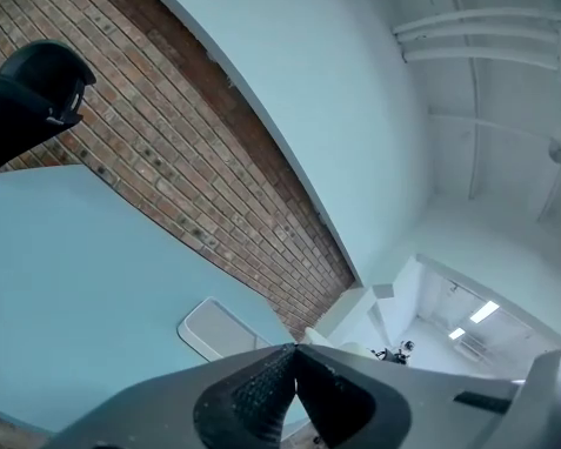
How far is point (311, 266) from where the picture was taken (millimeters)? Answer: The depth is 1379 millimeters.
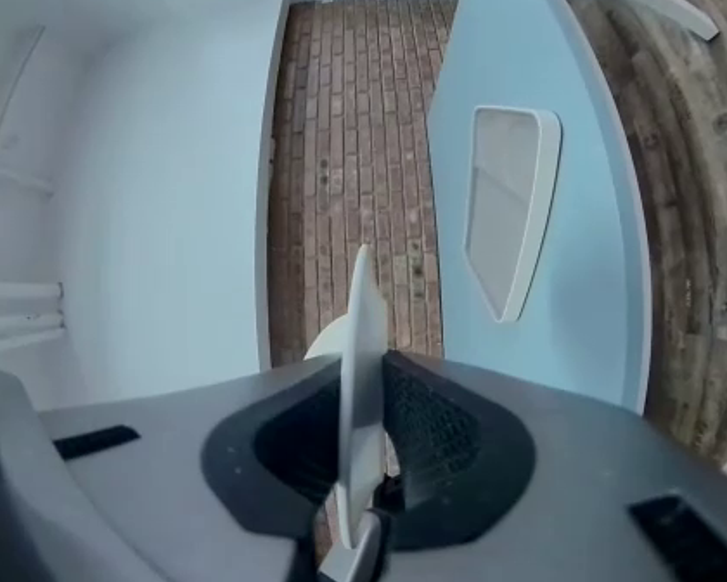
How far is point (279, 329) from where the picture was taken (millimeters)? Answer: The depth is 1098 millimeters.
